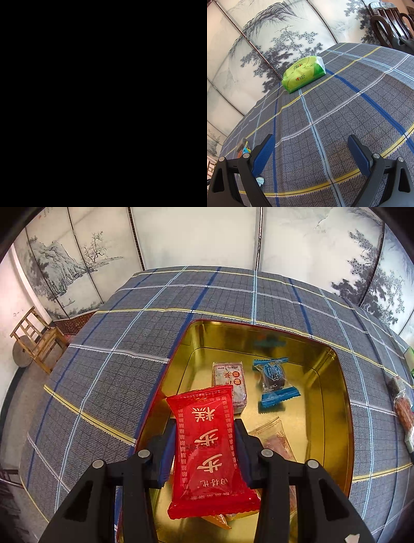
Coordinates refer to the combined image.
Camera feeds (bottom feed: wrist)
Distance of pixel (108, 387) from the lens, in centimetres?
roughly 18.6 cm
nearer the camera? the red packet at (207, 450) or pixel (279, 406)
the red packet at (207, 450)
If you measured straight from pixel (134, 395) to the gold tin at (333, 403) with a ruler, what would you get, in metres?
roughly 0.232 m
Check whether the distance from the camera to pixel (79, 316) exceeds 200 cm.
no
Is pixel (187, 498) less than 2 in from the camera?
no
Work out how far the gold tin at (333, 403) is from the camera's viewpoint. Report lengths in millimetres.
roughly 132 mm
